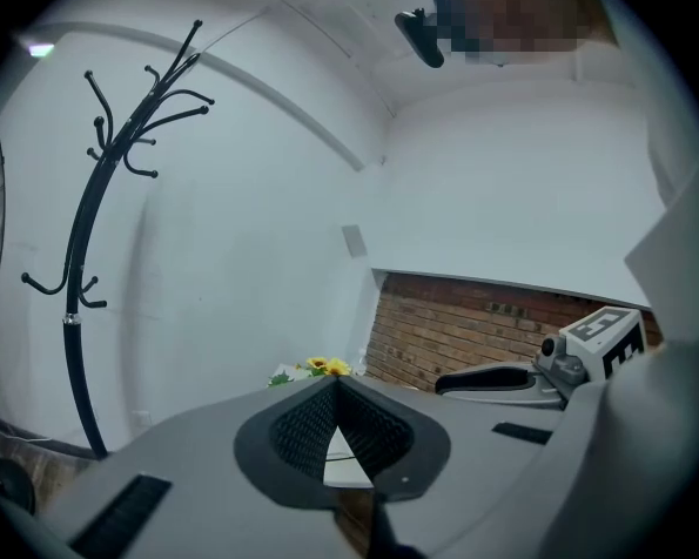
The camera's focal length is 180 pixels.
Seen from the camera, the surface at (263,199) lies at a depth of 783 mm.
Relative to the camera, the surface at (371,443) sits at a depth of 67 mm.
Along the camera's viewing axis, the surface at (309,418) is 72 mm out.
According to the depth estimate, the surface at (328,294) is 1135 mm from the camera.
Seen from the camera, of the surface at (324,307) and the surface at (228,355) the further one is the surface at (324,307).
